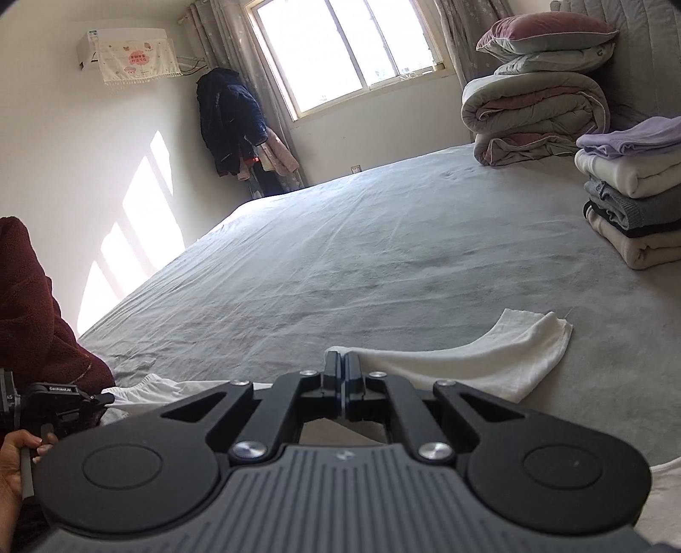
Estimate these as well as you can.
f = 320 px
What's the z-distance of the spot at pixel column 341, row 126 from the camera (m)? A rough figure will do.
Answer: 2.5 m
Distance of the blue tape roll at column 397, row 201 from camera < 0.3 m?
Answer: I can't see the blue tape roll here.
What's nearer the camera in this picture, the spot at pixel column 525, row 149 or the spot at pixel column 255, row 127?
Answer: the spot at pixel column 525, row 149
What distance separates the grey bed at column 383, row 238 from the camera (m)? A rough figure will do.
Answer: 0.7 m
